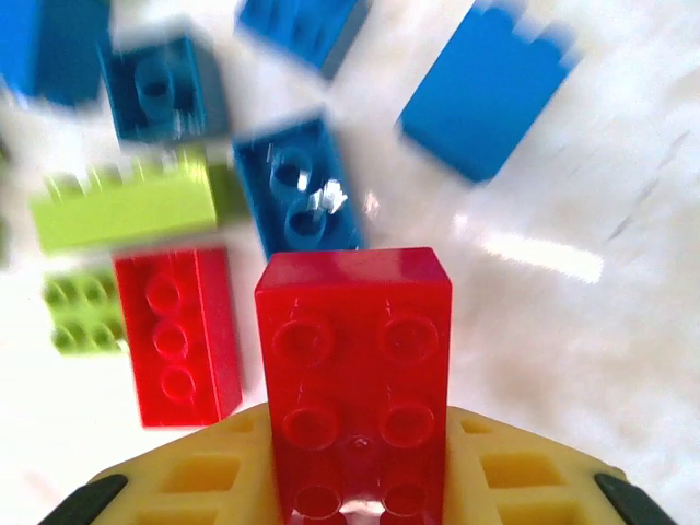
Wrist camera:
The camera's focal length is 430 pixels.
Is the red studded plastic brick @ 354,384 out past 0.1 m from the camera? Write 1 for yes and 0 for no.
0
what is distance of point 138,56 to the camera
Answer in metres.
0.140 m.
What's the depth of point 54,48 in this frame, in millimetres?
It's roughly 140 mm from the lens.
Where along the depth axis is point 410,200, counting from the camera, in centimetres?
I'd say 15.4 cm.
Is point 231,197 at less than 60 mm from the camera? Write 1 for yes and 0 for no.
0
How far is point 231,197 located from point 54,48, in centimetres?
Best guess: 7.5 cm.
